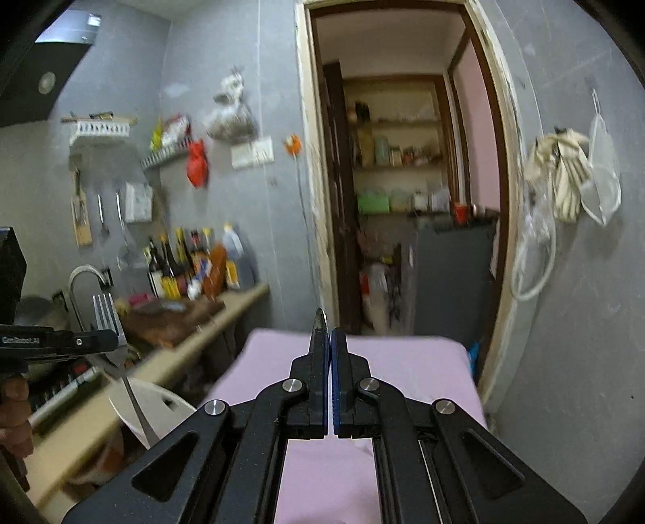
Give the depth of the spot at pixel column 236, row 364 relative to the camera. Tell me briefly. Close to 0.49 m.
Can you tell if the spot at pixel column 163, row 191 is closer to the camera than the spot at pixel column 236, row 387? No
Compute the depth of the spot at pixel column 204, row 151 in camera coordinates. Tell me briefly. Estimated at 0.84 m.
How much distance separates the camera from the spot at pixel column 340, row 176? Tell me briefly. Around 1.56 m.
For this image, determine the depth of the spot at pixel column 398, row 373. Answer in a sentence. I'd estimate 0.43 m.
